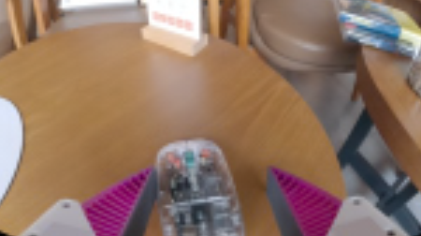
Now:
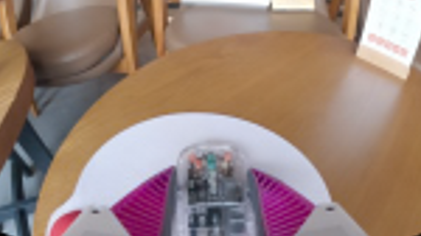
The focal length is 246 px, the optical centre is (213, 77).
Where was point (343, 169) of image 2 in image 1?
[41, 141]
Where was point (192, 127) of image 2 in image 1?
out of view
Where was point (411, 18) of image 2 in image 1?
out of view
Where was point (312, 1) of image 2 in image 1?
out of view
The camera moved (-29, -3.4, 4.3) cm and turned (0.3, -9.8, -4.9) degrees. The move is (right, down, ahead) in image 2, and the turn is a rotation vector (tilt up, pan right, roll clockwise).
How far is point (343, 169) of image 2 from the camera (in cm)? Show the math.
In image 1: (41, 141)
Lens distortion: too large to triangulate
Depth ≈ 20.8 cm
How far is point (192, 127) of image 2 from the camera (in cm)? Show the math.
In image 1: out of view, so can't triangulate
Depth ≈ 25.8 cm
